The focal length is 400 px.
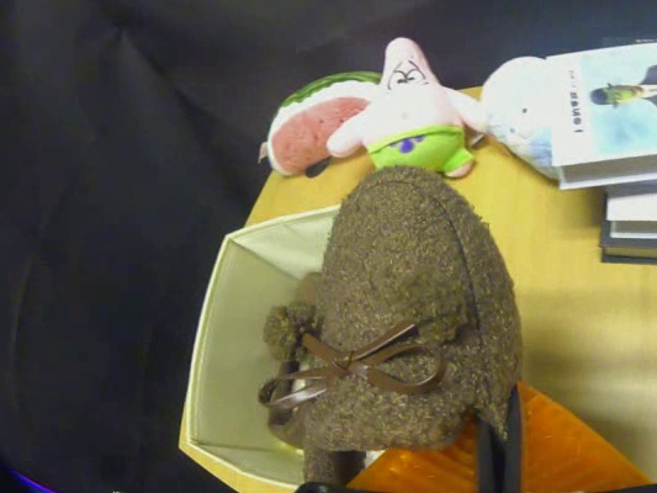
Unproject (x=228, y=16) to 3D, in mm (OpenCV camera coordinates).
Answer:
(-232, -432, 576)

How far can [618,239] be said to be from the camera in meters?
0.28

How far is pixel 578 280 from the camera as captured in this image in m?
0.32

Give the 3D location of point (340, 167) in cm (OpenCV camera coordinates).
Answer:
(1.7, -15.7, 69.0)

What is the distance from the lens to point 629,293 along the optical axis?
28.1cm

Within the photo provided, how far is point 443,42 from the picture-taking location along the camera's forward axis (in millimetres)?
500

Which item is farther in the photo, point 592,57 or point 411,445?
point 592,57

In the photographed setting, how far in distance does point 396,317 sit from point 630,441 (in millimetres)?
276

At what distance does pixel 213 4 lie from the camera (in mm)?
552

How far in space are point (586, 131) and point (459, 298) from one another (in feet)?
0.75

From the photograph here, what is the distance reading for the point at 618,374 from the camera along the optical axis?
25.4cm

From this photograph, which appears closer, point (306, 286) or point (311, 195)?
point (306, 286)

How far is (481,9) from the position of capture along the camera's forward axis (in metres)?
0.42

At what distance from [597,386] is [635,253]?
0.15 m

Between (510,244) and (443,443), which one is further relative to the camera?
(510,244)

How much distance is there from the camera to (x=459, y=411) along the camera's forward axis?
0.348 feet

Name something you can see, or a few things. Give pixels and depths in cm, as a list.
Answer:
- pink starfish (413, 110): 46.4 cm
- watermelon slice (308, 123): 63.9 cm
- brown fuzzy shoe (407, 301): 12.7 cm
- open storage box (228, 350): 40.7 cm

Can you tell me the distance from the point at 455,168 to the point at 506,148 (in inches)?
2.85
